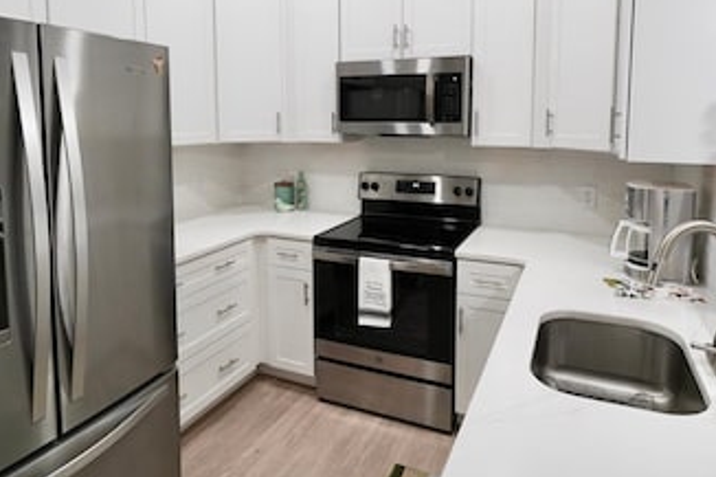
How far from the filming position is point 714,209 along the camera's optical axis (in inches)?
63.2

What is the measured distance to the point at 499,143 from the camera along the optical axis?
223 centimetres

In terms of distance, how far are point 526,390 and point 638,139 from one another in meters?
0.98

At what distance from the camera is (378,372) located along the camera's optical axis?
8.12 ft

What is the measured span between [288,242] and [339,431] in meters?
0.97

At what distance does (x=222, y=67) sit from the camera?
253 centimetres

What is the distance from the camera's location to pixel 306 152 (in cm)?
305

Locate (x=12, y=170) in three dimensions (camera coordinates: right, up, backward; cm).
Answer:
(-87, 19, -120)

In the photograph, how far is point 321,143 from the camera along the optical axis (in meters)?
2.97

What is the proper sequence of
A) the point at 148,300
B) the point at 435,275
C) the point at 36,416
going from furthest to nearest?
the point at 435,275 → the point at 148,300 → the point at 36,416

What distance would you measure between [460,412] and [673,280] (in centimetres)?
115

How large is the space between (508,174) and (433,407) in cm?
127

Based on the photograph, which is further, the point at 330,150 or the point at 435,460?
the point at 330,150

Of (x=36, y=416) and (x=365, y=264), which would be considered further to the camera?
(x=365, y=264)

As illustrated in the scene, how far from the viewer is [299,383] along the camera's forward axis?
2.86 meters

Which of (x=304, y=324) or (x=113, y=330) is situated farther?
(x=304, y=324)

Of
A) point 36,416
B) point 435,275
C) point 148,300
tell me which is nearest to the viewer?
point 36,416

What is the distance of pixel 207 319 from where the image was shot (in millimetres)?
2407

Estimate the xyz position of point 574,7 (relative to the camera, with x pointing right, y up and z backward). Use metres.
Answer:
(0.96, 1.03, -1.82)

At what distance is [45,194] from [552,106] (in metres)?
1.98

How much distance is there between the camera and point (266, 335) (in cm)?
280

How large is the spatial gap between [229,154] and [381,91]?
128 centimetres

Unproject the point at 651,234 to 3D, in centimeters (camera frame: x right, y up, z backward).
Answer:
(113, 4, -173)
